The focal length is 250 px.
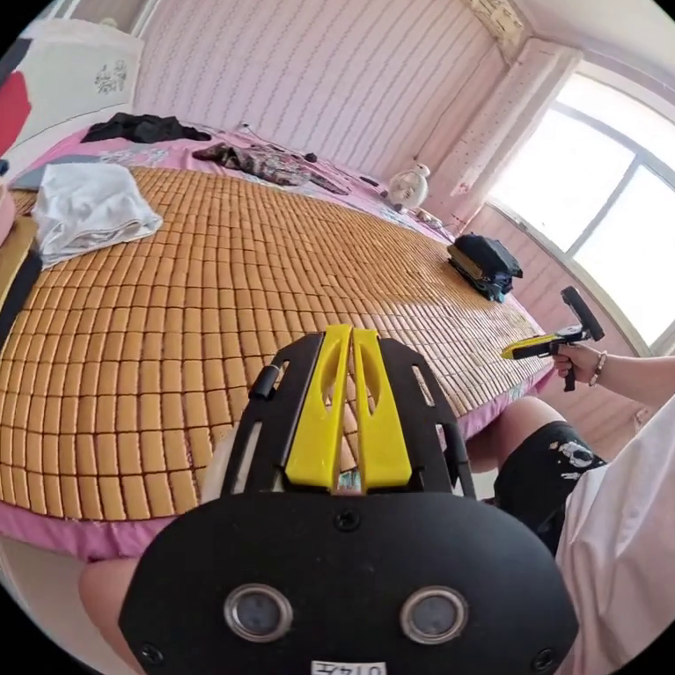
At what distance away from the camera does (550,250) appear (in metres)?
1.32

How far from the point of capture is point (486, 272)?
2.657 feet

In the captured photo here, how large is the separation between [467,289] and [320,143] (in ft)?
5.13

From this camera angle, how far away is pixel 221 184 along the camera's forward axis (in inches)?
22.96

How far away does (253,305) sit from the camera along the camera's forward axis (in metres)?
0.35

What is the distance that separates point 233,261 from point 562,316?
6.449 ft

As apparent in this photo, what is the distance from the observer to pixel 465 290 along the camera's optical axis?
826 mm

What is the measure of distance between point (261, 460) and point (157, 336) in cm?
26.9

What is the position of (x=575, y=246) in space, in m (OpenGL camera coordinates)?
(1.792, 0.668, -1.246)

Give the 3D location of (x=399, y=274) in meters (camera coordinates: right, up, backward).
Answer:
(0.170, 0.176, -0.661)

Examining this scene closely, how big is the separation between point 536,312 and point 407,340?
1.67 m

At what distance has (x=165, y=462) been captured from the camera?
0.18m

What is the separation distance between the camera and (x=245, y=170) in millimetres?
726

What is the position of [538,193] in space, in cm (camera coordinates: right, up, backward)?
(164.8, 118.5, -140.1)

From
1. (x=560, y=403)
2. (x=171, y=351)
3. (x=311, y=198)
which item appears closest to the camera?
(x=171, y=351)

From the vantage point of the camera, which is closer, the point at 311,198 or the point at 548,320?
the point at 311,198

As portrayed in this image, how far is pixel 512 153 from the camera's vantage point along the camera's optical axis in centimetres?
130.4

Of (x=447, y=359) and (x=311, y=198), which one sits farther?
(x=311, y=198)

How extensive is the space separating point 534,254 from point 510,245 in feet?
0.72

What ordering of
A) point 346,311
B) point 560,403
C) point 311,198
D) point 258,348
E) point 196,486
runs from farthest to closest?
1. point 560,403
2. point 311,198
3. point 346,311
4. point 258,348
5. point 196,486

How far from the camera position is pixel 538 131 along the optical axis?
1209 millimetres

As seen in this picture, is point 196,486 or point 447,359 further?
point 447,359

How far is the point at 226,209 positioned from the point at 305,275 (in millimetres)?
272
